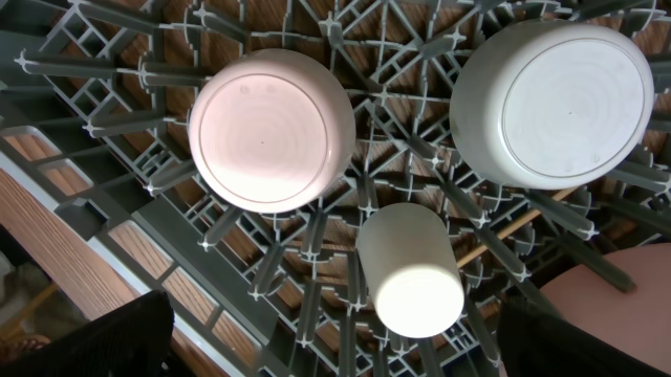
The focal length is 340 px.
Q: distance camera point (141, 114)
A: 0.266 m
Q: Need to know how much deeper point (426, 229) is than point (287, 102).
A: 0.042 m
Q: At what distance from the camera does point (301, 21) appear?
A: 0.267 m
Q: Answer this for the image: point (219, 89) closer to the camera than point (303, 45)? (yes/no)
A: yes
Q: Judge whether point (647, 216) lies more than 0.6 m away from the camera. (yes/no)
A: no
